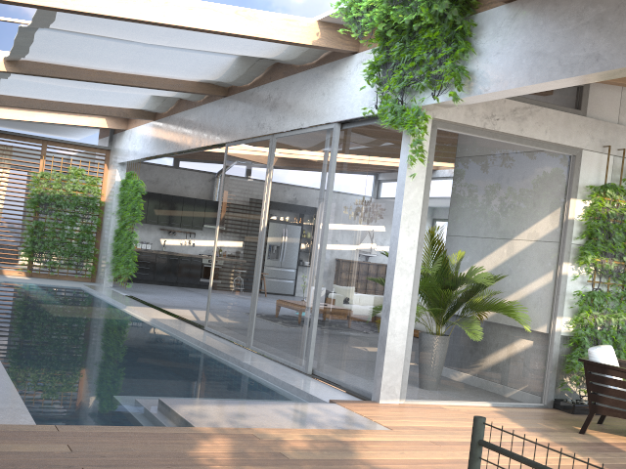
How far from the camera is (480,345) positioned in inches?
328

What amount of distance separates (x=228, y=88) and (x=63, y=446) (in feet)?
27.8

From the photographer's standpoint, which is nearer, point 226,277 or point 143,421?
point 143,421

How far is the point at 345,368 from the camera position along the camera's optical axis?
342 inches

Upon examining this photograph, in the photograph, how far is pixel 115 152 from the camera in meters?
19.6

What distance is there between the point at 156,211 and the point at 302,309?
13090 mm

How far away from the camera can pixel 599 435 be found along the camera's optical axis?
7.44 meters

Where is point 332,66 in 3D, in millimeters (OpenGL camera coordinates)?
(212, 1845, -9588)

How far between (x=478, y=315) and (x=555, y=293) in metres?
0.95

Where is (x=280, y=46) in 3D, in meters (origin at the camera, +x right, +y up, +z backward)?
(-0.36, 2.08, -9.63)

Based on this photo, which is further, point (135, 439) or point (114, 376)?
point (114, 376)

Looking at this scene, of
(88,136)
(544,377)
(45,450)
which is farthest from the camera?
(88,136)

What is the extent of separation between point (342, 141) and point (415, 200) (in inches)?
67.5

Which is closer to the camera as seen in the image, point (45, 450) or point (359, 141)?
point (45, 450)

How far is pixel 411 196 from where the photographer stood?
25.9 feet

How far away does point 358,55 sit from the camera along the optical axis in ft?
29.6

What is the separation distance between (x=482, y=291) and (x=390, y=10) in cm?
279

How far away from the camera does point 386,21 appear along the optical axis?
7580 millimetres

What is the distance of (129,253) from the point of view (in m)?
18.0

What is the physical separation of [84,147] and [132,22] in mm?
11560

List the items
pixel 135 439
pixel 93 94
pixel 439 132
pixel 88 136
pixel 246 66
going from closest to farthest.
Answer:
pixel 135 439 → pixel 439 132 → pixel 246 66 → pixel 93 94 → pixel 88 136

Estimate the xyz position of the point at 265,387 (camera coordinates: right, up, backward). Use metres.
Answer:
(-0.47, -1.51, -8.54)

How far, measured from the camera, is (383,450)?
5.91 m
